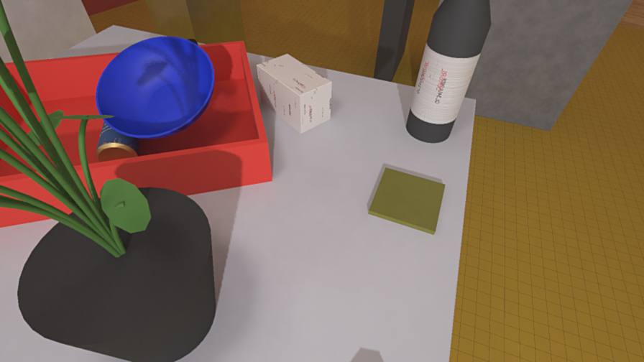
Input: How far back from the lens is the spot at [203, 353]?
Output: 34.6 centimetres, roughly.
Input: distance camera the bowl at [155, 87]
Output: 55.1 centimetres or so.
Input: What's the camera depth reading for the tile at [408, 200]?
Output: I'd estimate 47.8 centimetres.
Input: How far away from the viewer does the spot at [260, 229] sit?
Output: 45.0 centimetres, roughly.
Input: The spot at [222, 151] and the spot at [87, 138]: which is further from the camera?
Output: The spot at [87, 138], I'd say.
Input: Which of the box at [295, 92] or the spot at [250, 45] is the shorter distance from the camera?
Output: The box at [295, 92] is closer to the camera.
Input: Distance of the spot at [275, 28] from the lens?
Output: 257.1 centimetres.
